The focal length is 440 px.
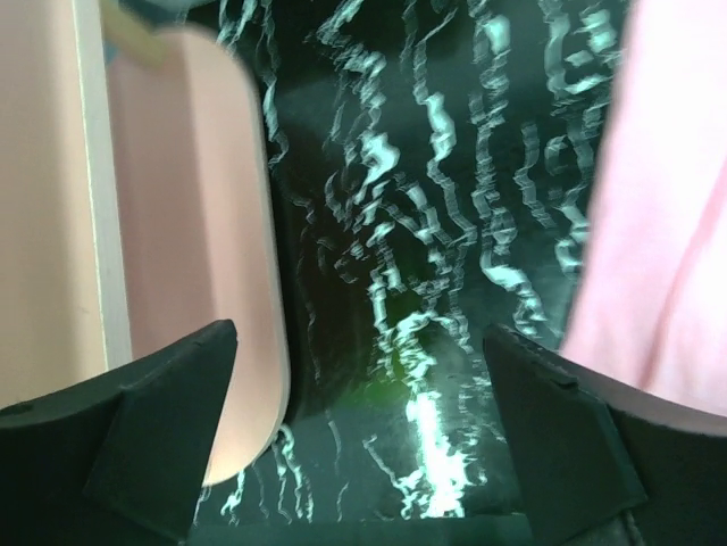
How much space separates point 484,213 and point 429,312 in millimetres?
87

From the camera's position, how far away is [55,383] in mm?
197

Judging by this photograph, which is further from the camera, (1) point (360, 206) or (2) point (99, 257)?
(1) point (360, 206)

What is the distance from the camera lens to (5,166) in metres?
0.200

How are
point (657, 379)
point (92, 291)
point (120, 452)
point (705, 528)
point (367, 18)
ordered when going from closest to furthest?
point (705, 528) → point (120, 452) → point (92, 291) → point (657, 379) → point (367, 18)

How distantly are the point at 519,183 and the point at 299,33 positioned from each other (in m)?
0.232

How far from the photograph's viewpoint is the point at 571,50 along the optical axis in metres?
0.326

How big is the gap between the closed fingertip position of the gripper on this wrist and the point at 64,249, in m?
0.147

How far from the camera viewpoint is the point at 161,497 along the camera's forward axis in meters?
0.097

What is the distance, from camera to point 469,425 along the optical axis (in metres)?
0.337

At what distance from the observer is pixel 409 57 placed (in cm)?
35.9

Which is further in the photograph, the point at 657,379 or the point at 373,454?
the point at 373,454

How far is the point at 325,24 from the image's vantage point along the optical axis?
1.247ft

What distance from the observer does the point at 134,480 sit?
0.086 meters

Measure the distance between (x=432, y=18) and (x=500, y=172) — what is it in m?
0.139

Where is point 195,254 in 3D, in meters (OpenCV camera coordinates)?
(-0.142, -0.019, 0.371)

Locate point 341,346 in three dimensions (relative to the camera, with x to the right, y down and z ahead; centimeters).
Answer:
(-2.0, 5.7, 36.6)

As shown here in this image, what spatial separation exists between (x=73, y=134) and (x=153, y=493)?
0.180m

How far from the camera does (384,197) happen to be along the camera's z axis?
1.183 ft

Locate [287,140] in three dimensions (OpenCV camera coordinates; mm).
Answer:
(-67, -119, 386)

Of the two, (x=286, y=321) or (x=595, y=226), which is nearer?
(x=595, y=226)

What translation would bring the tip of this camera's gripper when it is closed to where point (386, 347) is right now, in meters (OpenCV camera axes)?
(0.019, 0.037, 0.207)

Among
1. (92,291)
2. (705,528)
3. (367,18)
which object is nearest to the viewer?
(705,528)

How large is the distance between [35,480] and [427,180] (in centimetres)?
32.4

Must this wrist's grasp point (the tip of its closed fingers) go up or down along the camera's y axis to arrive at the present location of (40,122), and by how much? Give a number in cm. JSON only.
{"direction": "up", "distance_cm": 9.0}

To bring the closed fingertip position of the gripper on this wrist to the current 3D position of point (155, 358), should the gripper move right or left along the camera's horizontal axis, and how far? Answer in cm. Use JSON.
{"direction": "left", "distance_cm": 4.8}

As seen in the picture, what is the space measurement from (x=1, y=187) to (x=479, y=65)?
31.8 cm
